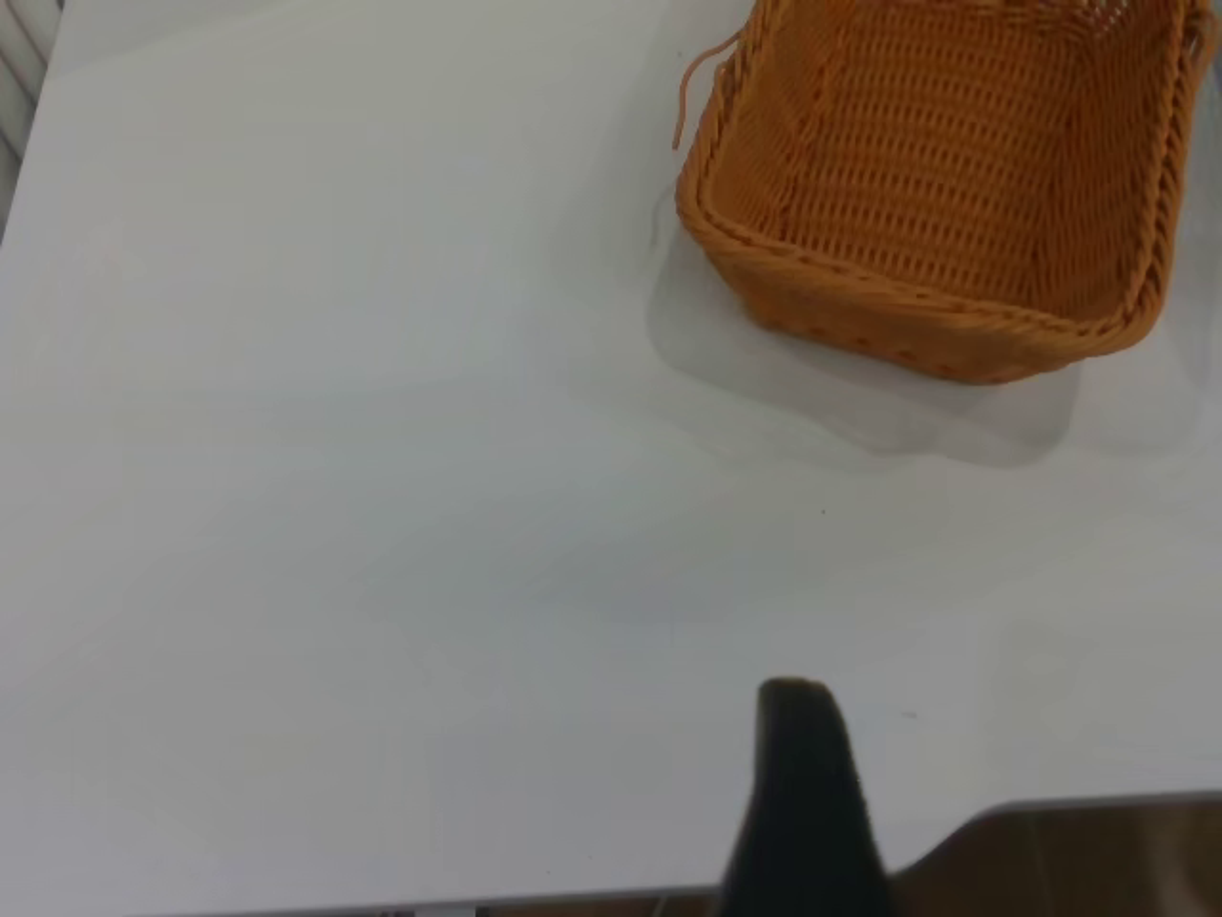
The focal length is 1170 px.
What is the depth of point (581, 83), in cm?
65.2
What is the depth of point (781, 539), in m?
0.52
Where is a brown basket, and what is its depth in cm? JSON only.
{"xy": [934, 190], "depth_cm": 60.1}
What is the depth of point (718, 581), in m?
0.51
